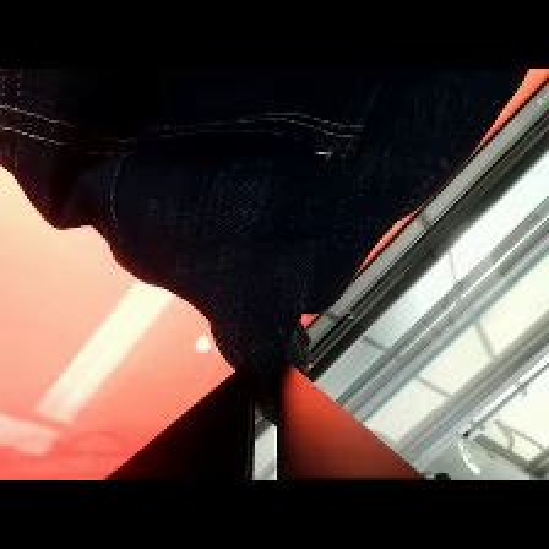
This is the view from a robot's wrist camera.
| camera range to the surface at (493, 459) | 45.2 centimetres |
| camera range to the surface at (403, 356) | 38.8 centimetres |
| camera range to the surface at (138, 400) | 37.0 centimetres |
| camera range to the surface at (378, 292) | 36.0 centimetres |
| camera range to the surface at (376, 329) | 37.4 centimetres |
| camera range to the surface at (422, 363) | 39.3 centimetres |
